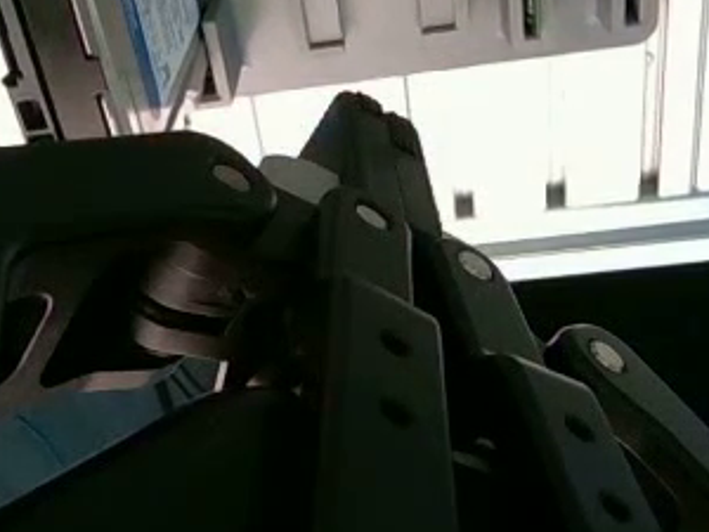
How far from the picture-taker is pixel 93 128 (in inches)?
8.58

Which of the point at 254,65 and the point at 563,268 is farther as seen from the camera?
the point at 563,268

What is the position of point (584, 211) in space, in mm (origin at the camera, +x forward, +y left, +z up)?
(417, -101, 24)

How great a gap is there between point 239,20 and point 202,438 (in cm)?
29.1

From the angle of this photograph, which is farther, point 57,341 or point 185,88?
point 185,88

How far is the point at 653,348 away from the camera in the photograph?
1.30 meters

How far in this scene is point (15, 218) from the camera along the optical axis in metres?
0.09

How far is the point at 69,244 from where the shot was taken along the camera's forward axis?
9.3 cm

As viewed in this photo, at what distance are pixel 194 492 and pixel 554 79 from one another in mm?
328

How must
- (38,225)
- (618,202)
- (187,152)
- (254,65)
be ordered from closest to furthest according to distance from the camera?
(38,225) → (187,152) → (254,65) → (618,202)

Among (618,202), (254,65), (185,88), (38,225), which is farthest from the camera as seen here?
(618,202)

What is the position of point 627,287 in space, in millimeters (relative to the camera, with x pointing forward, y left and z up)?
(1411, -401, -30)

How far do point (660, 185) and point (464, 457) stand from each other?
0.34m

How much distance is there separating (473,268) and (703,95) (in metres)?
0.30

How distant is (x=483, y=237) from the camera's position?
42.3cm

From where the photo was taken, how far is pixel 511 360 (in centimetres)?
10.2

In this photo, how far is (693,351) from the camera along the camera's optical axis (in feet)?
4.22

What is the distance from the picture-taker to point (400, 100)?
382 mm

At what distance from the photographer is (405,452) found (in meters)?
0.08

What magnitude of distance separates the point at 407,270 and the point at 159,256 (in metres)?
0.03

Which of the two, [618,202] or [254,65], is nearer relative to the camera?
[254,65]

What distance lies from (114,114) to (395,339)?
0.14m

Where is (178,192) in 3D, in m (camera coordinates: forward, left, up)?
(0.104, 0.020, 0.008)
